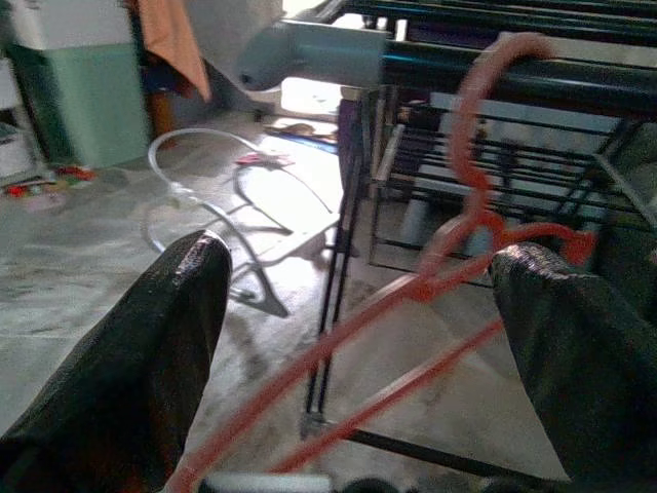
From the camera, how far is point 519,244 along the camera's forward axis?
0.101m

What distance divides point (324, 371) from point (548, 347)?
82.4cm

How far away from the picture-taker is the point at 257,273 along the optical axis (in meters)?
1.097

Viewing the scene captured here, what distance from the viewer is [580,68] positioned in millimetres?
176

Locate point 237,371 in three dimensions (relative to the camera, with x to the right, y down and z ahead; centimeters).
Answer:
(-22.7, 31.9, 103.5)

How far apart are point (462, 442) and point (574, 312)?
3.252ft

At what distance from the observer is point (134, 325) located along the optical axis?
0.064 m

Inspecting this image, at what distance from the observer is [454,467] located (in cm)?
85.6

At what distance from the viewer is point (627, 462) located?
2.50 inches

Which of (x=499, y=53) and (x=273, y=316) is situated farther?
(x=273, y=316)

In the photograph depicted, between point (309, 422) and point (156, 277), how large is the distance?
2.878ft

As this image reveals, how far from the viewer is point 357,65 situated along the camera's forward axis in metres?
0.183

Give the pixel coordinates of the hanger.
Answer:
(452, 257)

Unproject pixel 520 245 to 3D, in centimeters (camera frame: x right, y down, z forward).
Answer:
(4.6, 0.1, 10.0)

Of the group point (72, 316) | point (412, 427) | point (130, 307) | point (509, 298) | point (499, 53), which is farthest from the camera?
point (72, 316)

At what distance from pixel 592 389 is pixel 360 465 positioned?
0.913 meters

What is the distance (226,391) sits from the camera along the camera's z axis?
0.988m

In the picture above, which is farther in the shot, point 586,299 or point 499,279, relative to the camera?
point 499,279
